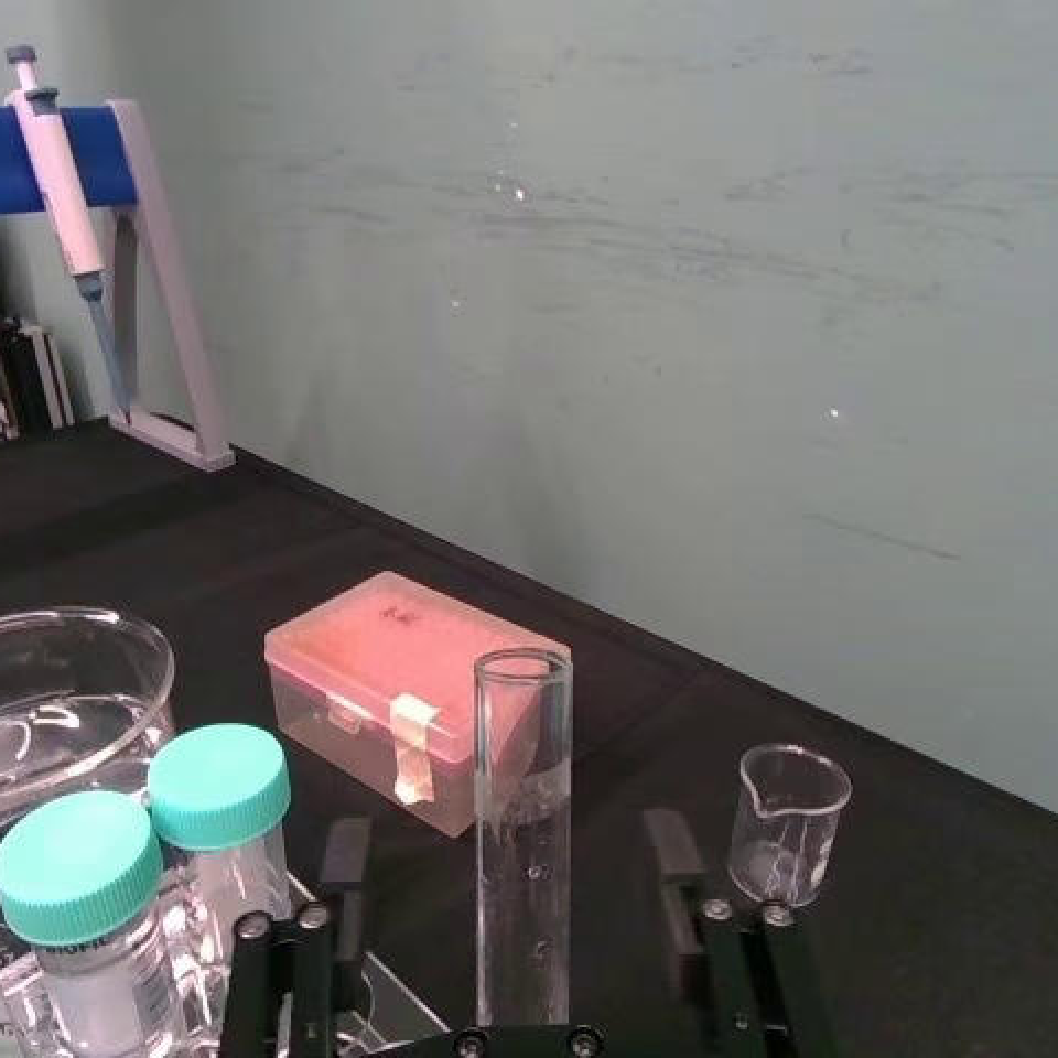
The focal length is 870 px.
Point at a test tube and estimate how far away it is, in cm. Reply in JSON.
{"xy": [80, 860], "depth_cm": 19.1}
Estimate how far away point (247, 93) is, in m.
1.034
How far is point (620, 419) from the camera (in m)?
0.813
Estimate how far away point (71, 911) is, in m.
0.184
